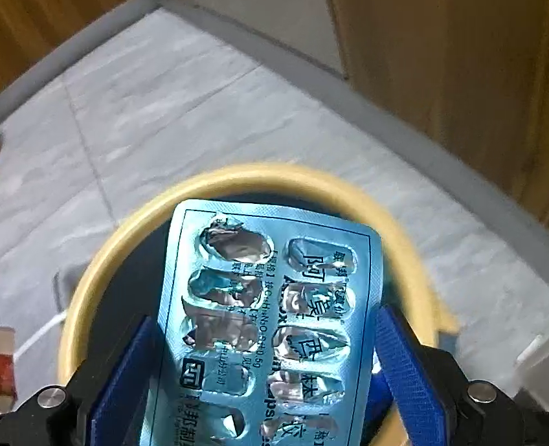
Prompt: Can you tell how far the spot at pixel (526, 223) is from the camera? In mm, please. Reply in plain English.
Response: Along the camera's viewing axis, the spot at pixel (526, 223) is 404 millimeters out.

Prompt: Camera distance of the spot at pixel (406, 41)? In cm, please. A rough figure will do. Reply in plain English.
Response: The range from the camera to the spot at pixel (406, 41) is 39 centimeters.

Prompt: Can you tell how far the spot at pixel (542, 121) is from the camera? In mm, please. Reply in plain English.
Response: The distance between the lens and the spot at pixel (542, 121) is 293 millimeters.

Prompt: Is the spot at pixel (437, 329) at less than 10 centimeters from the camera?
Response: No.

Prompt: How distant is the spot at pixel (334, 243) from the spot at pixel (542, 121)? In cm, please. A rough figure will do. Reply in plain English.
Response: As the crow flies, the spot at pixel (542, 121) to the spot at pixel (334, 243) is 30 centimeters.

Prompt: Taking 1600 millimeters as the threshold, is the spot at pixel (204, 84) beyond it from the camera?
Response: No.

